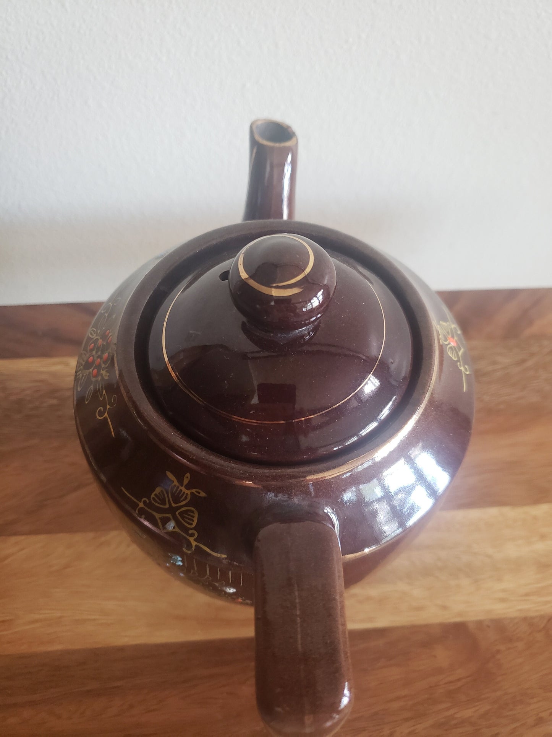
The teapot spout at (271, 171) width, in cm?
1.9
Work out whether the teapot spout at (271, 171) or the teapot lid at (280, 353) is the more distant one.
teapot spout
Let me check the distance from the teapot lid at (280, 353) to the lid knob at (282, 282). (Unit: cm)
2.6
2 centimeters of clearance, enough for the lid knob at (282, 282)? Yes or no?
no
